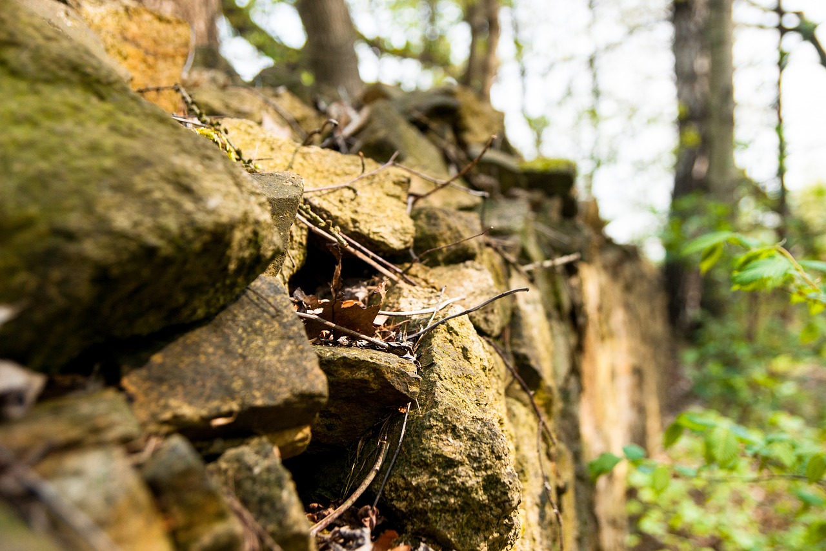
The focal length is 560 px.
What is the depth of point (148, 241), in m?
0.374
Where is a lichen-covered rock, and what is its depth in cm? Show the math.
Location: (456, 444)
Edges: (436, 293), (463, 548)
Apparent span = sqrt((463 - 436)^2 + (548 - 293)^2) = 256 px
True span ≈ 25.6 cm
Distance = focal length * true span / apparent span = 560 * 25.6 / 256 = 56.0 cm
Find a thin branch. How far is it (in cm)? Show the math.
Location: (466, 312)
Edges: (407, 338), (526, 287)
Apparent span = sqrt((526 - 407)^2 + (338 - 287)^2) = 129 px
True span ≈ 14.8 cm
Distance = focal length * true span / apparent span = 560 * 14.8 / 129 = 64.2 cm
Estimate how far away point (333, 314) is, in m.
0.603
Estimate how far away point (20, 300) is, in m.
0.339
